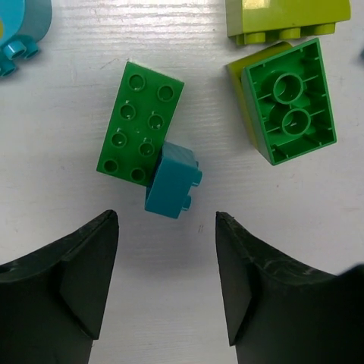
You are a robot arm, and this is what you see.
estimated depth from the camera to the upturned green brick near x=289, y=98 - 13.2 cm
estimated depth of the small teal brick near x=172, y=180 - 15.3 cm
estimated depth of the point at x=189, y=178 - 15.3 cm
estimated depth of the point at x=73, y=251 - 9.1 cm
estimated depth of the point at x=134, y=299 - 22.4 cm
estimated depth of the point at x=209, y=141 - 17.8 cm
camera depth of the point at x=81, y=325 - 9.5 cm
